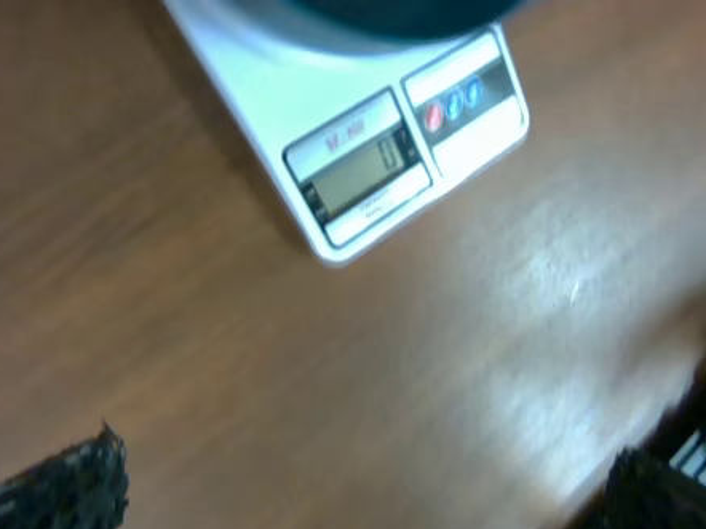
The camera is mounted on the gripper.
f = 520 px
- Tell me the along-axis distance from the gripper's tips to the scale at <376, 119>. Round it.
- 20 centimetres or so.
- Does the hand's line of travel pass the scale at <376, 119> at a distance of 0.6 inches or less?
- No
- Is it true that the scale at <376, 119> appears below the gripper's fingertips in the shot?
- No.
